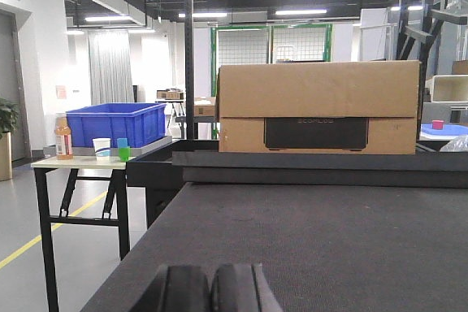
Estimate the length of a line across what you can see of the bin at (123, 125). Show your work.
Real span ≈ 46.8 cm
Endpoints: (69, 125), (165, 125)
Apparent span = 165 - 69 = 96 px
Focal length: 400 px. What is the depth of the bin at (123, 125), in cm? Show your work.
Depth = focal length * real span / apparent span = 400 * 46.8 / 96 = 195.0 cm
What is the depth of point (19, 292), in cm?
231.5
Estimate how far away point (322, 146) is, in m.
1.06
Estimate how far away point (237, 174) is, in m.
1.05
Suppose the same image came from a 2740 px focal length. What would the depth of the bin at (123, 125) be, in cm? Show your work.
Depth = focal length * real span / apparent span = 2740 * 46.8 / 96 = 1335.7 cm
